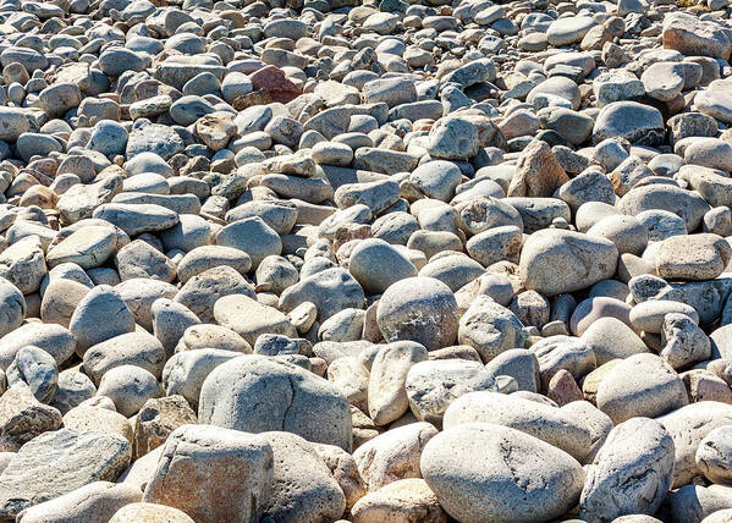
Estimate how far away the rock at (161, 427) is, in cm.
348.0
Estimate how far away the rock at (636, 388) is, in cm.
355.5
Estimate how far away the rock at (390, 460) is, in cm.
318.4
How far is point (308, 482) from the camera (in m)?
2.90
